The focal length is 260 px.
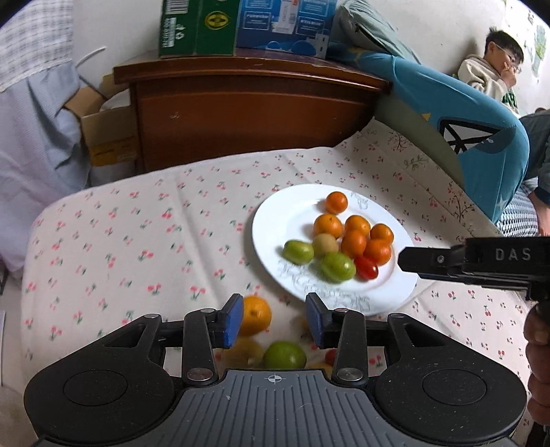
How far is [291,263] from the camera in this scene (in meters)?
0.262

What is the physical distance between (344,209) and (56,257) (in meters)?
0.369

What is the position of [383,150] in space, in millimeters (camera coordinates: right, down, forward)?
(199, -161, 426)

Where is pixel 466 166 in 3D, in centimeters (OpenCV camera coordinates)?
(28.5, -10.7, 29.6)

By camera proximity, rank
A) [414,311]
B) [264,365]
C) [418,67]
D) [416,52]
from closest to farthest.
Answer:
1. [264,365]
2. [414,311]
3. [418,67]
4. [416,52]

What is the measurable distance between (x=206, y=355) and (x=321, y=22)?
0.671 m

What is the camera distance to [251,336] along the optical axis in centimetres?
20.9

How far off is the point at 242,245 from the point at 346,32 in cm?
56.2

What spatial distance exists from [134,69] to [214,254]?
0.293 metres

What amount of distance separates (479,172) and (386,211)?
0.162m

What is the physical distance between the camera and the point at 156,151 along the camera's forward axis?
0.390 m

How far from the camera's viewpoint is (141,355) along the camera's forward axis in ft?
0.208

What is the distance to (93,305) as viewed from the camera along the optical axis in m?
0.196

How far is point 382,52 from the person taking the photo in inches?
16.93

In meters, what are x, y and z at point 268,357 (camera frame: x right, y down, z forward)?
(-0.006, 0.090, 0.178)

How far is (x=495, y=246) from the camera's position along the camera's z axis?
3.83 inches

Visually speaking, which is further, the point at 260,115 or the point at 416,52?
the point at 416,52

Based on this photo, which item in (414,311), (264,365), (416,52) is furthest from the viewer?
(416,52)

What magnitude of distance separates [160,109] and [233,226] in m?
0.235

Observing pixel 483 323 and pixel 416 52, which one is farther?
pixel 416 52

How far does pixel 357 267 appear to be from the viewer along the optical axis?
10.35 inches

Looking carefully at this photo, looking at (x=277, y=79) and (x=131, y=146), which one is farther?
(x=131, y=146)

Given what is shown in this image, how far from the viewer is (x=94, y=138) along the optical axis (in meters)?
0.419
